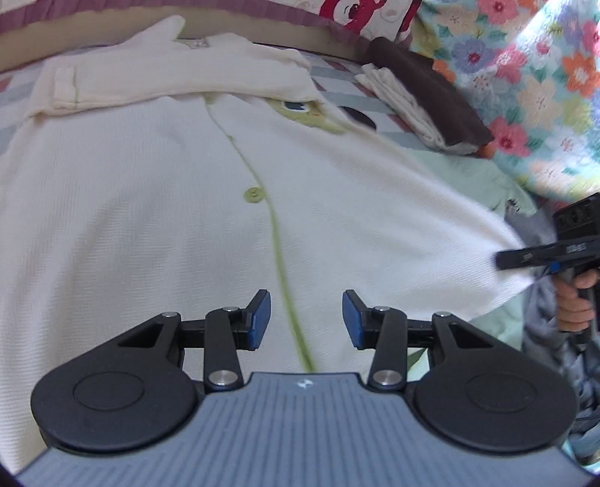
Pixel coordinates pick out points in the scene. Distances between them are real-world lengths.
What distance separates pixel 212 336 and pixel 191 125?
0.275 m

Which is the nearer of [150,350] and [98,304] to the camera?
[150,350]

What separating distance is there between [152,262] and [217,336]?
12.4 centimetres

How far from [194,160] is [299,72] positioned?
0.338 meters

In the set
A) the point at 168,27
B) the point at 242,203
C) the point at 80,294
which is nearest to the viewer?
the point at 80,294

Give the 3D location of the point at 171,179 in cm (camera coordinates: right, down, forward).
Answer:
(-11.5, -4.6, 22.2)

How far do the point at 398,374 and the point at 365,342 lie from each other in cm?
3.4

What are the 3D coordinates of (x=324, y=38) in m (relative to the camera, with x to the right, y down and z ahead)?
(0.062, -0.545, 0.649)

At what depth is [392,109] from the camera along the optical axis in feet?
1.995

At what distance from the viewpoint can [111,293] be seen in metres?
0.149

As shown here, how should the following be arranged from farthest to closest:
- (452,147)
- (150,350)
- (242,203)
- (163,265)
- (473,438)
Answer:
(452,147) → (242,203) → (163,265) → (150,350) → (473,438)

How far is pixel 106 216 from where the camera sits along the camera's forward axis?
0.173m

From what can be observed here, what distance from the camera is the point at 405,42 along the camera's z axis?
0.730 m

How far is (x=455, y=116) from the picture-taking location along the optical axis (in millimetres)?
515

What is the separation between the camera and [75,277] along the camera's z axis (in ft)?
0.445

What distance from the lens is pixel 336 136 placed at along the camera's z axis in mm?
401

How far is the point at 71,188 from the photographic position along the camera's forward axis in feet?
0.594

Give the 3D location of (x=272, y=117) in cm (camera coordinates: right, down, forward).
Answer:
(-4.4, -16.3, 37.3)

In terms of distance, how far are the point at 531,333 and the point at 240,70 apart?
0.676 meters

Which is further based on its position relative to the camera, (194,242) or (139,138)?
(139,138)

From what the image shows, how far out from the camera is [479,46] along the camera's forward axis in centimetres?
63.3

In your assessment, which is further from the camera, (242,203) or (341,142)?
(341,142)

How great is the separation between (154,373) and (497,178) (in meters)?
0.774
